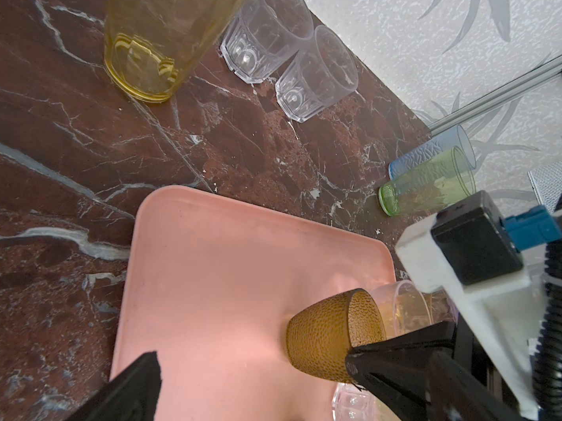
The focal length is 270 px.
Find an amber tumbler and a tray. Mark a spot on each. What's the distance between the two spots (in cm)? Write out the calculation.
Amber tumbler: pixel (338, 324), depth ≈ 22.4 cm
Tray: pixel (230, 263), depth ≈ 26.0 cm
Offset across the image ≈ 10.8 cm
Depth offset = 26.0 - 22.4 = 3.6 cm
Straight-line distance = √(offset across the image² + depth offset²) = √(10.8² + 3.6²) = 11.4 cm
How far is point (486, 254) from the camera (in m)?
0.113
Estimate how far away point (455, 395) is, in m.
0.080
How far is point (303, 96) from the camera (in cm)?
35.1
